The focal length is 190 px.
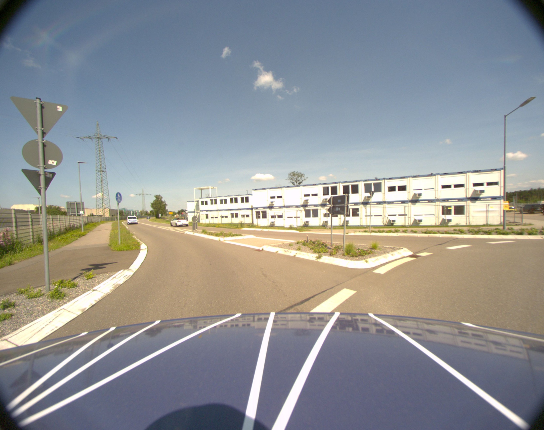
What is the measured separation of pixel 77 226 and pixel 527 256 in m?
37.7

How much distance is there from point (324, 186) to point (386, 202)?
283 inches

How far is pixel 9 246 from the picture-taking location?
8.60 metres

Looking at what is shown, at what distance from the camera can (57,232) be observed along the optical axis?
16.2 m

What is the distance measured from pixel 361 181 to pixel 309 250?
18207 mm

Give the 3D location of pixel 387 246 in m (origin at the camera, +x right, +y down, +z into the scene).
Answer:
(5.37, 1.38, 8.94)

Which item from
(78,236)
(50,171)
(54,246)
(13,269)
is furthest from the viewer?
(78,236)

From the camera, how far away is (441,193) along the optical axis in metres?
20.1

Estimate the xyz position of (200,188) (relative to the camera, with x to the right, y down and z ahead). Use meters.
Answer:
(-17.89, -6.97, 46.94)

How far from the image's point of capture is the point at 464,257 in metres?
6.46

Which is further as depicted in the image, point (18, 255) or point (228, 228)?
point (228, 228)

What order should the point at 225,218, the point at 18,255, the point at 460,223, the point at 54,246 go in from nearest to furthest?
1. the point at 18,255
2. the point at 54,246
3. the point at 460,223
4. the point at 225,218

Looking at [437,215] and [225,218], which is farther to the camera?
[225,218]

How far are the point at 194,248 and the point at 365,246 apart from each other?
855cm

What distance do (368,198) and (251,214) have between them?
2068 centimetres

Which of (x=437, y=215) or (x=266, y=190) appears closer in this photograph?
(x=437, y=215)

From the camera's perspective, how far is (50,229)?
46.9ft

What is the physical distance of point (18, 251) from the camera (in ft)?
27.9

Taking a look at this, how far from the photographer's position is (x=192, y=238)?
1424cm

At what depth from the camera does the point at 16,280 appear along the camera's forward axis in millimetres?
5338

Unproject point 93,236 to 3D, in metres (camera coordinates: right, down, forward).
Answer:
(-17.35, 1.88, 18.41)

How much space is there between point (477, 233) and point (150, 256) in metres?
18.5

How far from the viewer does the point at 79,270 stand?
6180 mm
